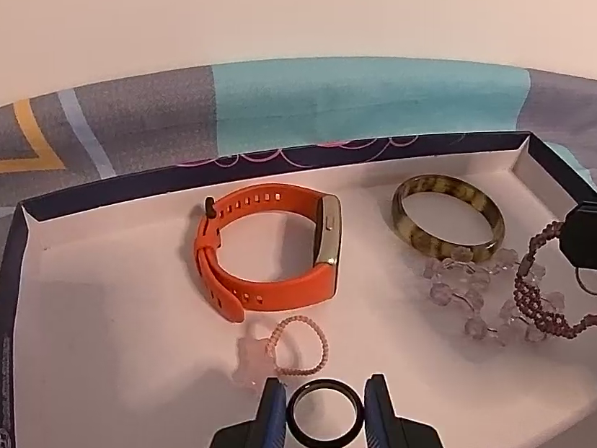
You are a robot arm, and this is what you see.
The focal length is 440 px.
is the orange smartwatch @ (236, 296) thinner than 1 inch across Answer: No.
